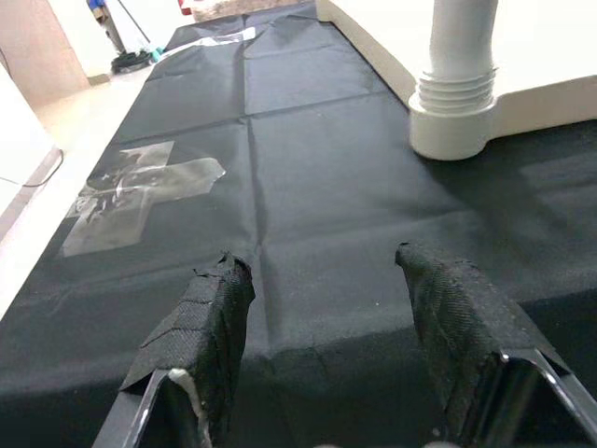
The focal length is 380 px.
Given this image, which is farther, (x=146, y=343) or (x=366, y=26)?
(x=366, y=26)

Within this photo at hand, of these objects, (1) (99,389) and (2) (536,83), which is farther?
(2) (536,83)

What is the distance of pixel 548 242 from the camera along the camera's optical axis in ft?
0.622

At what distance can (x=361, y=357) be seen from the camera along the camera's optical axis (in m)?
0.163

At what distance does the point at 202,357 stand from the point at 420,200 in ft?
0.640

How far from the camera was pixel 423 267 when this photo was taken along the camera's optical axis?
9.0 centimetres

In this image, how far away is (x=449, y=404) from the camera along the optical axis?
0.237 feet

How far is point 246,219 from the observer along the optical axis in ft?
0.812

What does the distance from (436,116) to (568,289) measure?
0.128 meters

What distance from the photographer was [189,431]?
6.4 centimetres

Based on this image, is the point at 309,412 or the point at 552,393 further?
the point at 309,412

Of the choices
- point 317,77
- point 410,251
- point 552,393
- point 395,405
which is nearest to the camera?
point 552,393

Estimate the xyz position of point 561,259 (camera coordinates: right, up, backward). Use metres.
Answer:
(0.123, -0.016, -0.180)

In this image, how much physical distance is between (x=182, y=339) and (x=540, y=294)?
163 millimetres

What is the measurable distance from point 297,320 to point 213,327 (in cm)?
11.3

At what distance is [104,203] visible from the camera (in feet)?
0.956

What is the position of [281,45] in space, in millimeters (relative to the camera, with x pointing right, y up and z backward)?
(-35, 267, -560)

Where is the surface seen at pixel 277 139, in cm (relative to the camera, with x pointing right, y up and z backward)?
(-2.4, 7.4, -33.0)

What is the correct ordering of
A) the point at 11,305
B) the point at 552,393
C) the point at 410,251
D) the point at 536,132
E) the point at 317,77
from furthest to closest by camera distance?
1. the point at 317,77
2. the point at 536,132
3. the point at 11,305
4. the point at 410,251
5. the point at 552,393

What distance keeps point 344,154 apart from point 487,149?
101mm

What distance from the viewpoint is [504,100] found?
0.245m

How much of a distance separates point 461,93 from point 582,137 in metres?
0.101

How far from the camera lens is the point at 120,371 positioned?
17.3 cm
